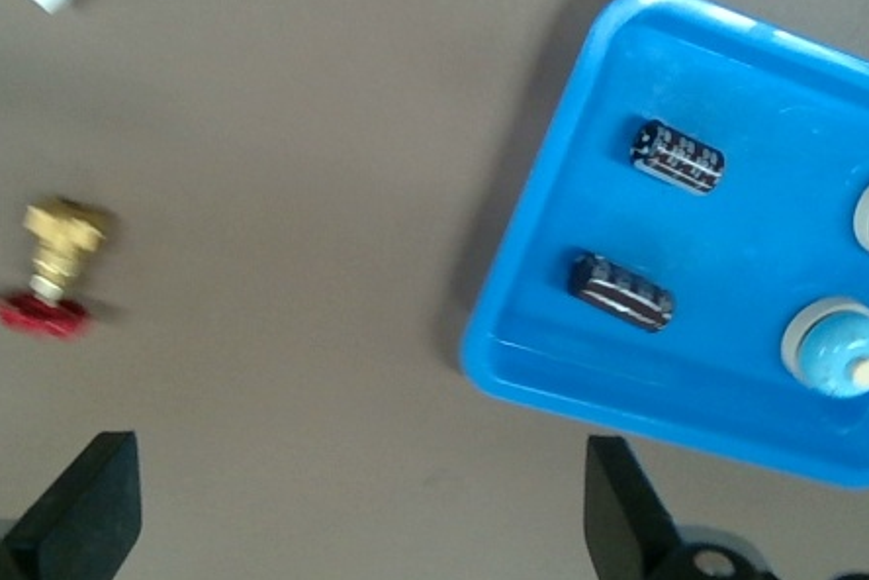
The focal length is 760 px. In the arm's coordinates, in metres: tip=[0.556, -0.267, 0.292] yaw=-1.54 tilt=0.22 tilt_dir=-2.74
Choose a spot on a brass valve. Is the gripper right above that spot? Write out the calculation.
Brass valve: at (51, 281)
Spot straight below the gripper: (349, 149)
Gap right in the picture ≈ -0.172 m
Gap up in the picture ≈ -0.065 m
Picture right, in the arm's axes = (cos(yaw), sin(yaw)) = (cos(-1.54), sin(-1.54)) = (0.031, -1.000)
Picture up, in the arm's axes = (-sin(yaw), cos(yaw)) = (1.000, 0.031)
Move = gap right · picture right + gap up · picture up = -0.172 · (0.031, -1.000) + (-0.065) · (1.000, 0.031) = (-0.070, 0.170) m
Goal = tip + move = (0.556, -0.267) + (-0.070, 0.170) = (0.486, -0.097) m
Distance to move = √((-0.070)² + 0.170²) = 0.184 m
Lined up (within 0.02 m)? 0.184 ≥ 0.02, so no
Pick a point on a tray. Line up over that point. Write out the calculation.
Tray: at (529, 336)
Spot straight below the gripper: (349, 149)
Gap right in the picture ≈ 0.111 m
Gap up in the picture ≈ -0.127 m
Picture right, in the arm's axes = (cos(yaw), sin(yaw)) = (cos(-1.54), sin(-1.54)) = (0.031, -1.000)
Picture up, in the arm's axes = (-sin(yaw), cos(yaw)) = (1.000, 0.031)
Move = gap right · picture right + gap up · picture up = 0.111 · (0.031, -1.000) + (-0.127) · (1.000, 0.031) = (-0.124, -0.115) m
Goal = tip + move = (0.556, -0.267) + (-0.124, -0.115) = (0.432, -0.382) m
Distance to move = √((-0.124)² + (-0.115)²) = 0.169 m
Lined up before moving (within 0.02 m)? 0.169 ≥ 0.02, so no
